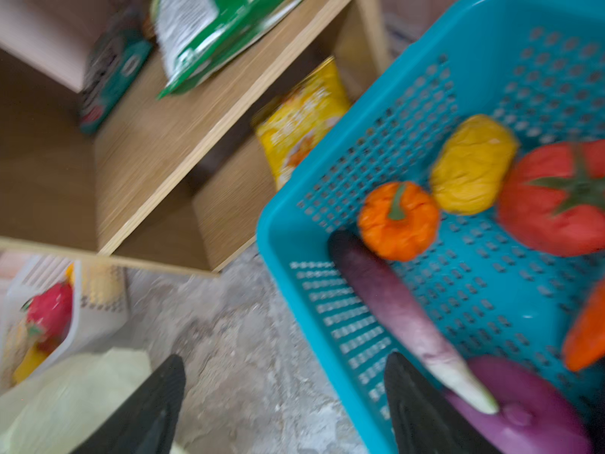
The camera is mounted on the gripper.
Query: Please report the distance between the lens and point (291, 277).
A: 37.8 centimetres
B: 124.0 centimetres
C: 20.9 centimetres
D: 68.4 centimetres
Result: C
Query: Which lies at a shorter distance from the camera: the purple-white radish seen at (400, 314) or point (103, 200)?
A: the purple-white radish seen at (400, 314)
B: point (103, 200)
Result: A
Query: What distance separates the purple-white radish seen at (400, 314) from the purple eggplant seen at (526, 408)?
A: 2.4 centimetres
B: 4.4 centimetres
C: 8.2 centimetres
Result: C
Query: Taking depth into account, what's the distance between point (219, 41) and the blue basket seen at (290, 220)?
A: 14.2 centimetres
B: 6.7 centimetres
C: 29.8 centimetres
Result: A
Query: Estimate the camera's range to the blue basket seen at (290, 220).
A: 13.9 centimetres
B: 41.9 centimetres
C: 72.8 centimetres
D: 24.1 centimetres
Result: D
